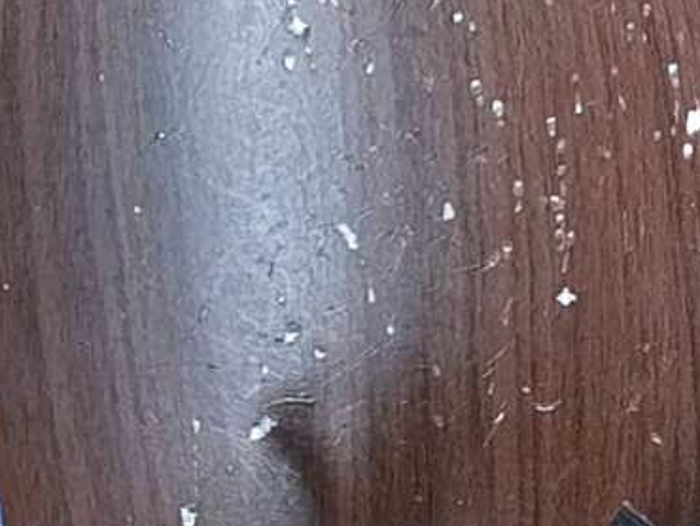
Checking: how far is the spot at pixel (320, 265) from my camera right now? (Unit: cm) Digits only. Answer: 13.4
Tell me the distance between the spot at pixel (59, 150) and the spot at pixel (309, 254). (Unit: cm) Digits only. Answer: 7.2
Give me the range from the camera to the spot at pixel (59, 150). (Unit: cm) Digits only. Answer: 15.0
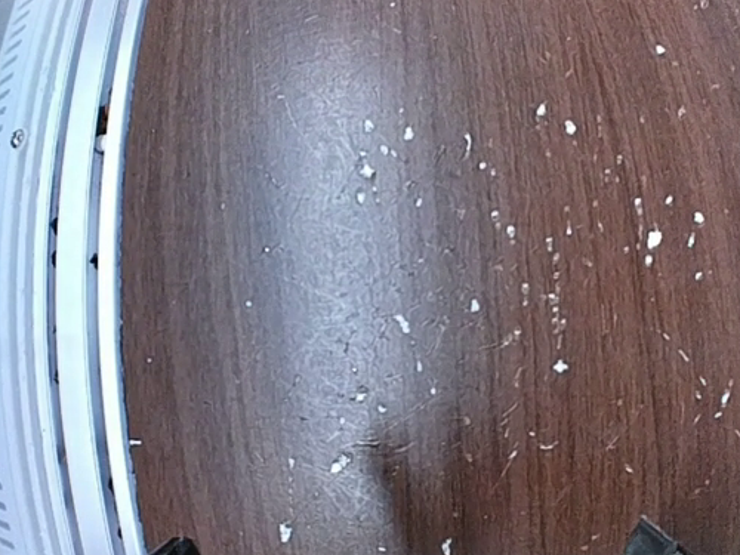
Checking: how far is the spot at pixel (277, 104) from my camera right now? (Unit: cm) Digits only. Answer: 16.4
Tell me the distance between the spot at pixel (116, 515) and the spot at pixel (178, 492). (Unit: cm) Digits only. Answer: 4.1
Give me the range from the camera to the spot at pixel (258, 283). (Unit: cm) Digits only. Answer: 15.8
